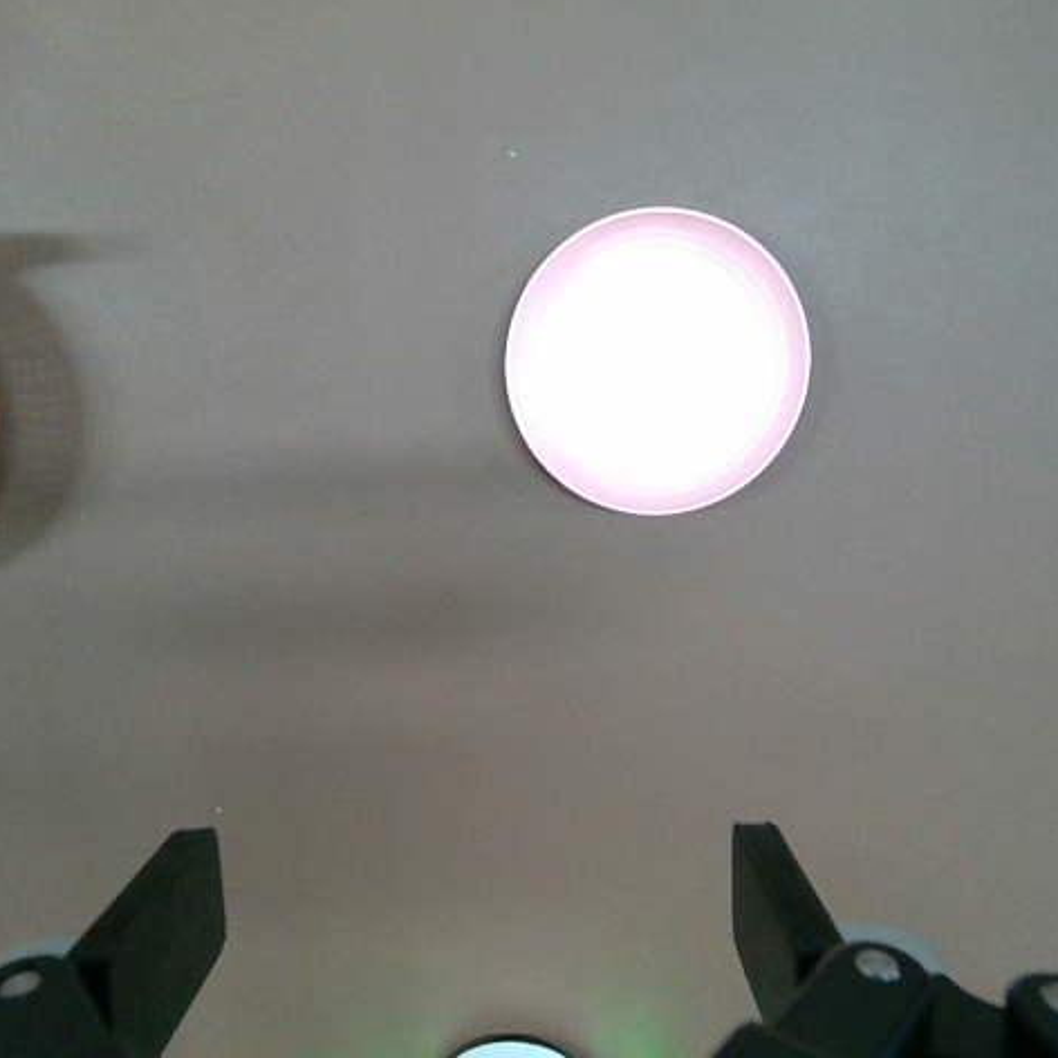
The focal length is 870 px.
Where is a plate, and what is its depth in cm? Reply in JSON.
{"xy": [655, 357], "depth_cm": 57.4}
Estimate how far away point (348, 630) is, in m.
0.635
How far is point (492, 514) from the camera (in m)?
0.611
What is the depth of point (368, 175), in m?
0.567
